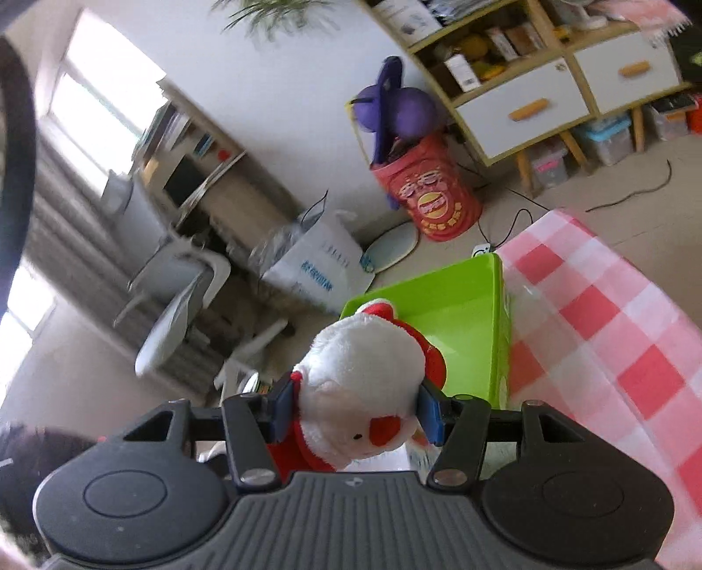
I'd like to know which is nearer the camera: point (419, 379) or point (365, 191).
point (419, 379)
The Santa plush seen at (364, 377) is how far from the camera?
about 12.1 cm
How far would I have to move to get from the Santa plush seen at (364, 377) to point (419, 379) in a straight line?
about 2.3 cm
